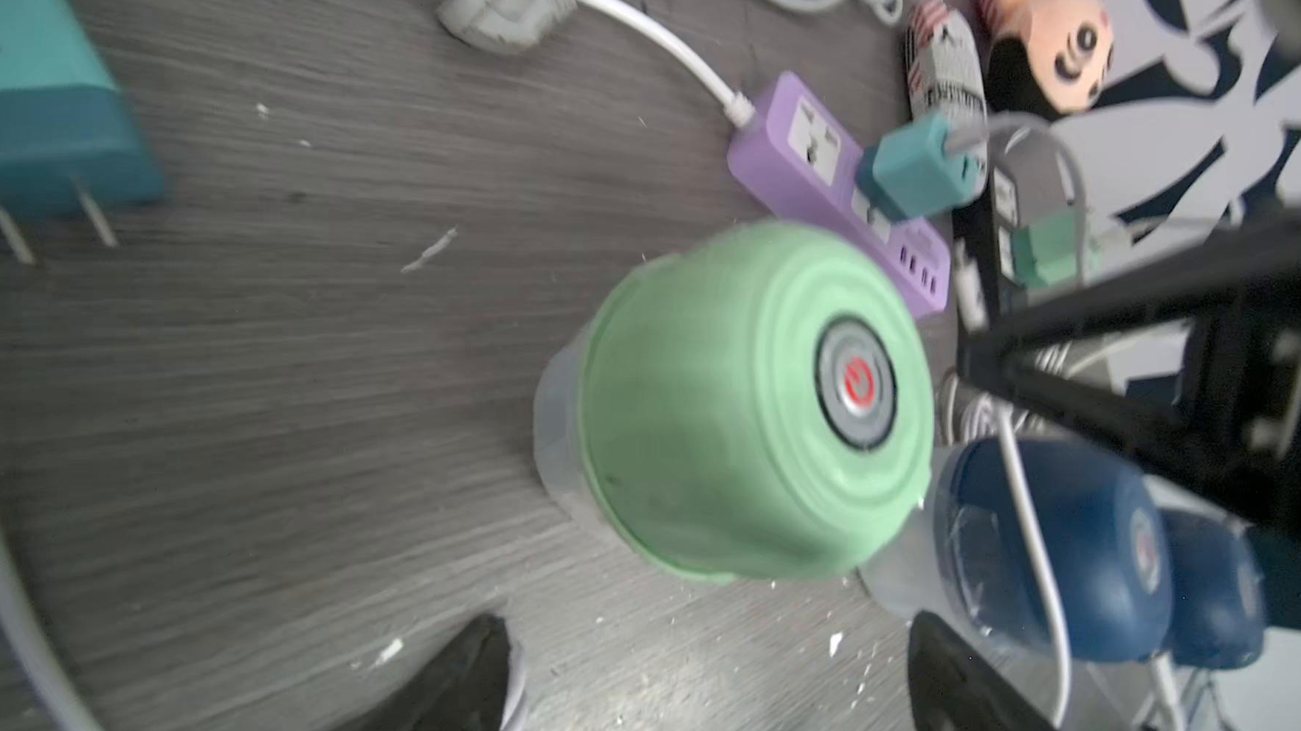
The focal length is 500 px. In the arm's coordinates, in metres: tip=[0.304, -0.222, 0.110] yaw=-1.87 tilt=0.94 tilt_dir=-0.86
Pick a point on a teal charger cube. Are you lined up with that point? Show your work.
Teal charger cube: at (916, 181)
Spot straight below the gripper: (535, 591)
Gap right in the picture: about 0.154 m
Gap up in the picture: about 0.174 m
Picture right, in the arm's axes = (cos(yaw), sin(yaw)) = (cos(-1.87), sin(-1.87)) = (-0.295, -0.956)
Picture up, in the arm's axes = (-sin(yaw), cos(yaw)) = (0.956, -0.295)
Move = gap right * picture right + gap up * picture up = 0.154 * (-0.295, -0.956) + 0.174 * (0.956, -0.295) = (0.121, -0.199) m
Target = tip + move = (0.304, -0.222) + (0.121, -0.199) = (0.425, -0.421) m
Distance to move = sqrt(0.121^2 + (-0.199)^2) = 0.233 m
Lined up (within 0.02 m)? 0.233 >= 0.02, so no
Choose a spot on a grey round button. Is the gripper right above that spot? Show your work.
Grey round button: at (853, 361)
Spot straight below the gripper: (535, 591)
Gap right in the picture: about 0.024 m
Gap up in the picture: about 0.051 m
Picture right, in the arm's axes = (cos(yaw), sin(yaw)) = (cos(-1.87), sin(-1.87)) = (-0.295, -0.956)
Picture up, in the arm's axes = (-sin(yaw), cos(yaw)) = (0.956, -0.295)
Move = gap right * picture right + gap up * picture up = 0.024 * (-0.295, -0.956) + 0.051 * (0.956, -0.295) = (0.042, -0.038) m
Target = tip + move = (0.304, -0.222) + (0.042, -0.038) = (0.346, -0.260) m
Distance to move = sqrt(0.042^2 + (-0.038)^2) = 0.057 m
Lined up (within 0.02 m)? 0.057 >= 0.02, so no
